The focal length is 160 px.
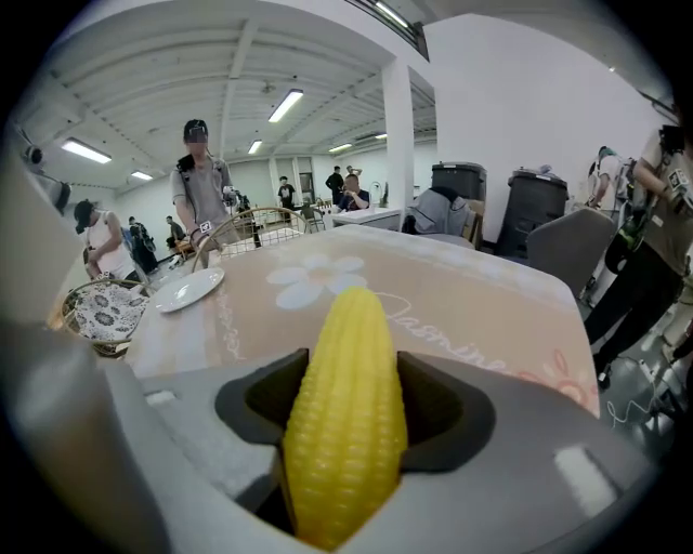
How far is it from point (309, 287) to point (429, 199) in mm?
1246

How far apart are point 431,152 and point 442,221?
4246 mm

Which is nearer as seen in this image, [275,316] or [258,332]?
[258,332]

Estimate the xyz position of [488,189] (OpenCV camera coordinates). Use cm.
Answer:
(180.1, -106.0, 160.5)

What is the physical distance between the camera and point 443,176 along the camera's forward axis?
4.708ft

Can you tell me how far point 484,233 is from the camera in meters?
1.887

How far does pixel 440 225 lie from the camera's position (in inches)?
46.09

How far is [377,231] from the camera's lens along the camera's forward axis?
47.7cm

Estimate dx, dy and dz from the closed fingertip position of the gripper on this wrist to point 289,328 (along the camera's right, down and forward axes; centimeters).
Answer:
(-6.0, 1.0, 6.1)

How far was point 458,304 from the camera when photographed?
177 mm

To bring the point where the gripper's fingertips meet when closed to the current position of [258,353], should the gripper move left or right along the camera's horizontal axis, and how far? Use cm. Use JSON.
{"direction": "left", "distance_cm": 8.4}

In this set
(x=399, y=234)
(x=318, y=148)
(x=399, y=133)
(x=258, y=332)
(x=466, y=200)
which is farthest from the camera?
(x=318, y=148)

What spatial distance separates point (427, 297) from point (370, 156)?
19.363ft

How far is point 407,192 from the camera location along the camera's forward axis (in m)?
1.736

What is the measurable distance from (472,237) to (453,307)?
3.649 ft

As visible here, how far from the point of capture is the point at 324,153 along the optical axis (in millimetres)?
4742

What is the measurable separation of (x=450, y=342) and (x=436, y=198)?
129.3 cm

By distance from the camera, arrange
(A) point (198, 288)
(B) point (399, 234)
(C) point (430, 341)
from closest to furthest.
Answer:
(C) point (430, 341)
(A) point (198, 288)
(B) point (399, 234)

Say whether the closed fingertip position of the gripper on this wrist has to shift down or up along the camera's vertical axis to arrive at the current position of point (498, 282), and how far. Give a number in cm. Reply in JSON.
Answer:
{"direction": "up", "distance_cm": 3.5}

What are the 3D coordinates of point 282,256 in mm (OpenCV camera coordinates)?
(-156, -33, 354)

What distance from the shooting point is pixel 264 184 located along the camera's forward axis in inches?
187.85

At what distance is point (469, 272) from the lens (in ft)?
0.779

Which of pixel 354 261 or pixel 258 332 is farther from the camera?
pixel 354 261

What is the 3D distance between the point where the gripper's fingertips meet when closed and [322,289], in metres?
0.133

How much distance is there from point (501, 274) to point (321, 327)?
30.1 cm

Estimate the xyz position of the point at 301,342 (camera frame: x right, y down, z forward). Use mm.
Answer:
(-48, 71, 150)

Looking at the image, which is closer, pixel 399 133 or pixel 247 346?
pixel 247 346
